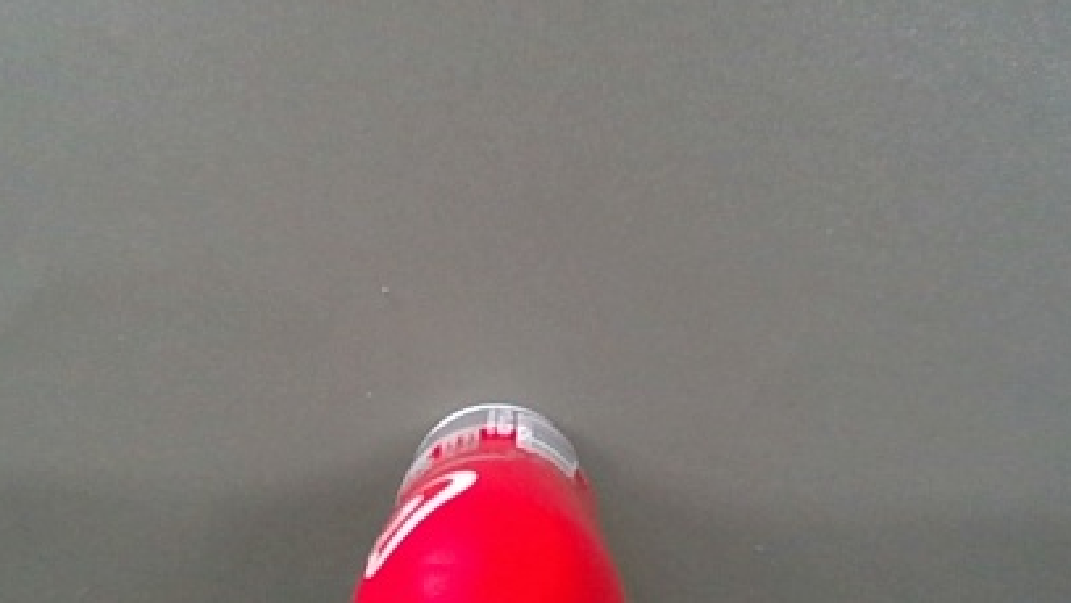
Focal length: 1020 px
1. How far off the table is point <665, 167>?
Approximately 0.000 metres
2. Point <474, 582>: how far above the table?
Approximately 0.118 metres
